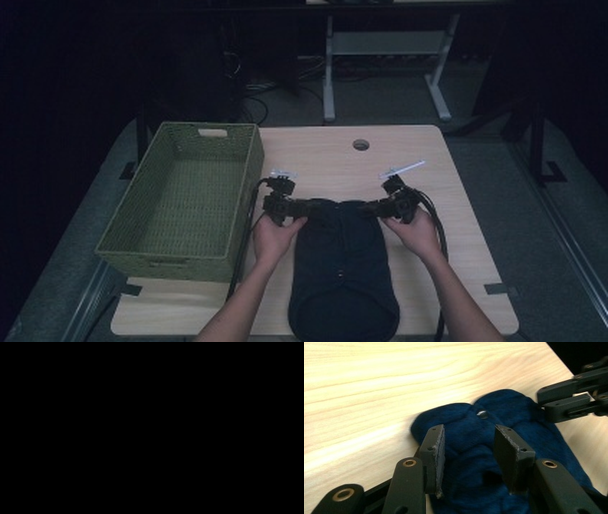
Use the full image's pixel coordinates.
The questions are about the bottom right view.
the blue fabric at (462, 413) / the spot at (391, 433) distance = 3 inches.
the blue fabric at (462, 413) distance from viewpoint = 6 inches.
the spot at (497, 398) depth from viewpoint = 8 inches.
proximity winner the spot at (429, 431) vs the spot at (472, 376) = The spot at (429, 431).
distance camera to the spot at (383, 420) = 6 inches.
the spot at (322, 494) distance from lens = 4 inches.
